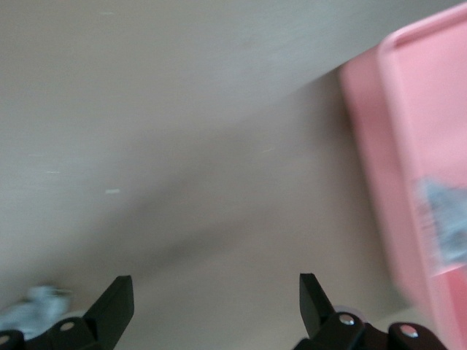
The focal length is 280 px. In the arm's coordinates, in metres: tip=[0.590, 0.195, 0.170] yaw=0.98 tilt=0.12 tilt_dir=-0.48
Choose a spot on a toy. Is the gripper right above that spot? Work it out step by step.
Toy: pixel (33, 310)
Spot straight below the gripper: (222, 193)
Offset right in the image ~ -0.238 m
Offset up in the image ~ -0.144 m
Image right, in the arm's axes = (cos(yaw), sin(yaw)) = (cos(0.98), sin(0.98)) = (0.557, 0.830)
Image up, in the arm's axes = (-sin(yaw), cos(yaw)) = (-0.830, 0.557)
Move = offset right * image right + offset up * image up = -0.238 * (0.557, 0.830) + (-0.144) * (-0.830, 0.557) = (-0.013, -0.278) m
New position = tip + move = (0.590, 0.195) + (-0.013, -0.278) = (0.577, -0.083) m
Distance to move = sqrt((-0.013)**2 + (-0.278)**2) = 0.278 m
Lined up (within 0.02 m)? 0.278 >= 0.02, so no
